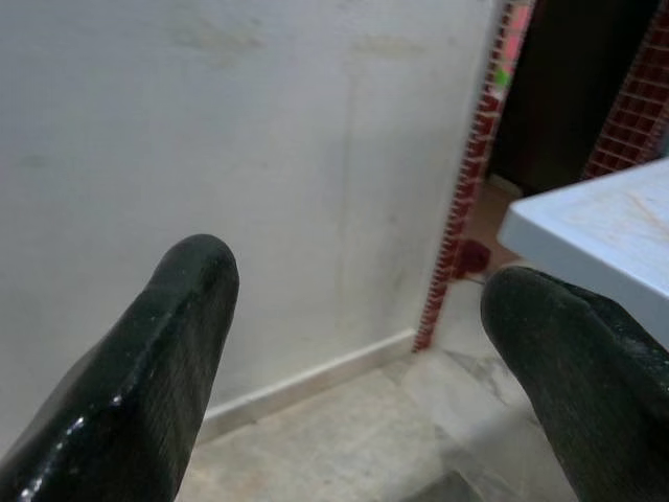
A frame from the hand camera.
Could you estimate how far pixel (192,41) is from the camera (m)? 0.583 meters, roughly.
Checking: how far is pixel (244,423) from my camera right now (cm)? Roughly 96.6 centimeters.
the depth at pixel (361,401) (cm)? It's 106.6 centimeters away.
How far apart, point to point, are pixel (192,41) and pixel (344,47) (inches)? Around 10.2 inches, point to point.
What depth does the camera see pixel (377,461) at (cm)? Estimated at 94.2 centimeters.
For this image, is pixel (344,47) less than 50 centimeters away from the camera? no
